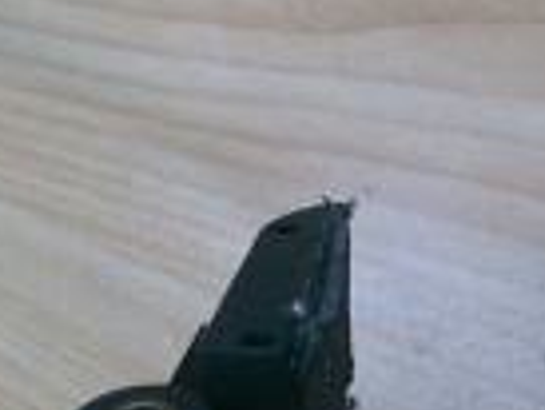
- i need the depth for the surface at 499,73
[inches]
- About 6.7in.
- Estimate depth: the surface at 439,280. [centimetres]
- About 14.6cm.
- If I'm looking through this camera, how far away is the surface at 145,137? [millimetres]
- About 179mm.
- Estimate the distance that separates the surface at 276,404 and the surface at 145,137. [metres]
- Around 0.112m, point to point.
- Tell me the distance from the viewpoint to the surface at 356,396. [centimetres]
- Somewhere near 13.7cm.
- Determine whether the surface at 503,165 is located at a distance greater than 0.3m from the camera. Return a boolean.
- false
